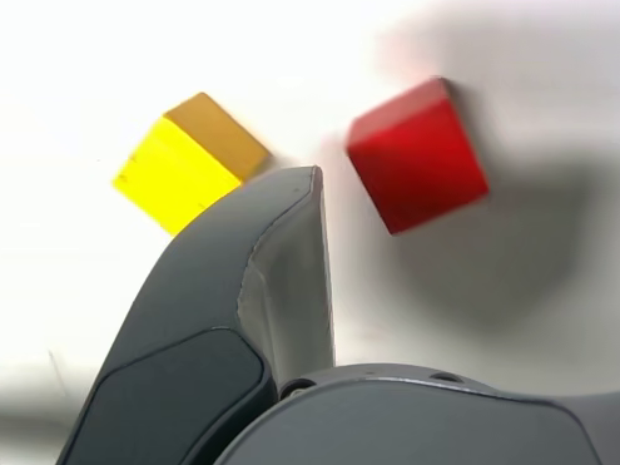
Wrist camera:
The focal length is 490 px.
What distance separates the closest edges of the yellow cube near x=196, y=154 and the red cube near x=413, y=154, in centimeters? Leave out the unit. 3.9
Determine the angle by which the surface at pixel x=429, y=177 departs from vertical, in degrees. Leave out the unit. 87
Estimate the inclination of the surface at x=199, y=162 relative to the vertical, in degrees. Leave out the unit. 87
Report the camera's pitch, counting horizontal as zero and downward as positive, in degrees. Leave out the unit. 61
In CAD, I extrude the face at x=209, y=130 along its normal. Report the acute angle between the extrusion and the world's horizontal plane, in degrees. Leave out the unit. 1
